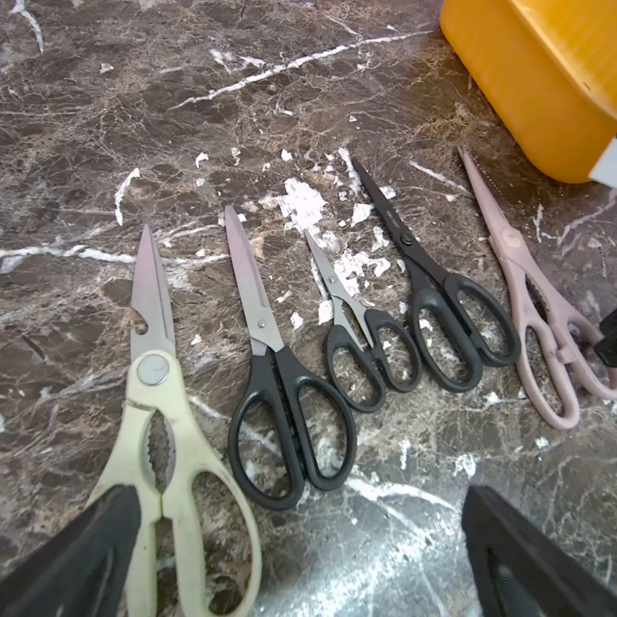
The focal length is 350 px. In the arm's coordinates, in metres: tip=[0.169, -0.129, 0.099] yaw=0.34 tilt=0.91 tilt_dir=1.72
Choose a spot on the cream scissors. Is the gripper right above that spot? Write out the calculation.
Cream scissors: at (160, 407)
Spot straight below the gripper: (263, 489)
Gap right in the image ≈ -0.052 m
Gap up in the image ≈ 0.034 m
Image right, in the arm's axes = (cos(yaw), sin(yaw)) = (cos(0.34), sin(0.34)) = (0.943, 0.333)
Image up, in the arm's axes = (-sin(yaw), cos(yaw)) = (-0.333, 0.943)
Move = gap right · image right + gap up · image up = -0.052 · (0.943, 0.333) + 0.034 · (-0.333, 0.943) = (-0.060, 0.015) m
Goal = tip + move = (0.169, -0.129) + (-0.060, 0.015) = (0.109, -0.114) m
Length of the move = √((-0.060)² + 0.015²) = 0.062 m
Lined up (within 0.02 m)? 0.062 ≥ 0.02, so no
